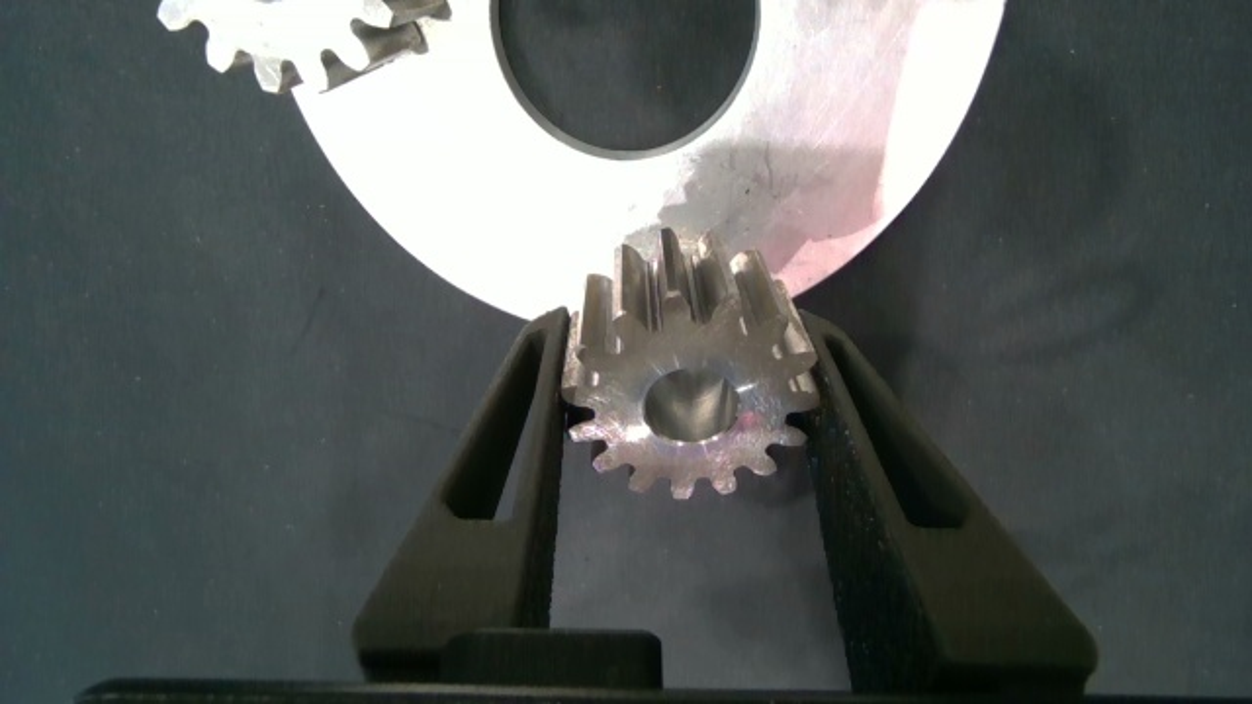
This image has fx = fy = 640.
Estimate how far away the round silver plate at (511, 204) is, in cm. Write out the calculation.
True span ≈ 13.0 cm
Edges: (329, 159), (938, 159)
Span in the image = 938 - 329 = 609 px
Distance from the camera = focal length · true span / span in the image = 640 · 13.0 / 609 = 13.7 cm
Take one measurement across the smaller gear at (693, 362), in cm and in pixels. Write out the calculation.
True span ≈ 4.7 cm
Edges: (674, 495), (711, 238)
Span in the image = √((711 - 674)² + (495 - 238)²) = 260 px
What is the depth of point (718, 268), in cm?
10.6
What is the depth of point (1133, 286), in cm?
15.0
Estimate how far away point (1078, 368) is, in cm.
16.3
